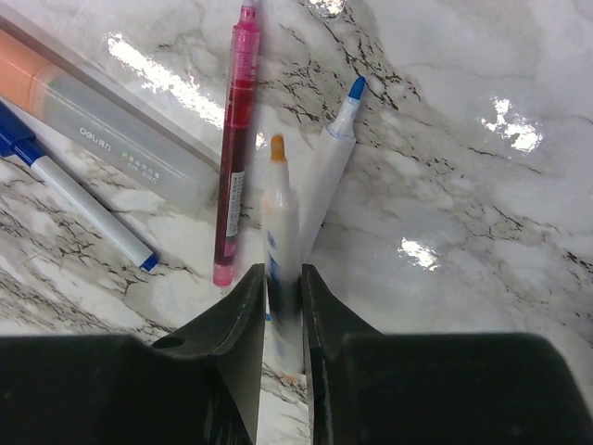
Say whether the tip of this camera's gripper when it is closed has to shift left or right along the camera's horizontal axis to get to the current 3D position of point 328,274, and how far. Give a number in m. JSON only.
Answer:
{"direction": "right", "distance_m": 0.019}

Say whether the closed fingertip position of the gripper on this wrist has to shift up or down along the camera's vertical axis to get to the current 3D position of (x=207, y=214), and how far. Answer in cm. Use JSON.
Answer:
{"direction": "up", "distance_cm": 2.4}

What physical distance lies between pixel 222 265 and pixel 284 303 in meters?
0.039

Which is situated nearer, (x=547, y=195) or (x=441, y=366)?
(x=441, y=366)

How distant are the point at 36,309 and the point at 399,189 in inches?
9.29

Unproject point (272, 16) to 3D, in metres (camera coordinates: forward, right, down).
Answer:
(0.122, -0.009, -0.071)

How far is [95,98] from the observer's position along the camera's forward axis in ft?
0.462

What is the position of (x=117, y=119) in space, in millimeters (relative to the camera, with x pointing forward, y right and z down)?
(141, -71, -41)

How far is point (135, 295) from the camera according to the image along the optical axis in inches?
7.91

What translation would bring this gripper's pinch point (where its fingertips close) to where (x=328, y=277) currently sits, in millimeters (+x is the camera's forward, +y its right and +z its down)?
(15, 19, 4)

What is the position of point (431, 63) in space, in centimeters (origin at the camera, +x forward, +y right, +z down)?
(11.8, 4.3, -5.2)

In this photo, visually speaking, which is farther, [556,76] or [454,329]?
[454,329]

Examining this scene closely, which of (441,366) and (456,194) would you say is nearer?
(441,366)

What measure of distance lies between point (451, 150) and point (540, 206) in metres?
0.038

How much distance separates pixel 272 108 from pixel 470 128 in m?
0.070

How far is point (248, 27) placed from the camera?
120 mm

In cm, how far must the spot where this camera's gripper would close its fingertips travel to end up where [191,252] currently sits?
5.5

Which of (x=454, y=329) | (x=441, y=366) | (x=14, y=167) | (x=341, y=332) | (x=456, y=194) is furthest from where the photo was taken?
(x=14, y=167)

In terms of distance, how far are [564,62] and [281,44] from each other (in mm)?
89

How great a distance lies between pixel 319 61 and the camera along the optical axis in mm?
126

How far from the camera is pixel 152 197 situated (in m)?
0.169

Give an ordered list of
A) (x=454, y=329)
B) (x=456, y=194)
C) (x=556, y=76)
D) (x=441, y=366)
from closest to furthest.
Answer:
(x=441, y=366) → (x=556, y=76) → (x=456, y=194) → (x=454, y=329)

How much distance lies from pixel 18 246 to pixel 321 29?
0.205m

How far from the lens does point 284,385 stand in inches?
8.03

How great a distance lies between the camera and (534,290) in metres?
0.143

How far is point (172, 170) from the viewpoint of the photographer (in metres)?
0.143

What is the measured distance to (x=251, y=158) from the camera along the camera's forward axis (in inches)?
5.80
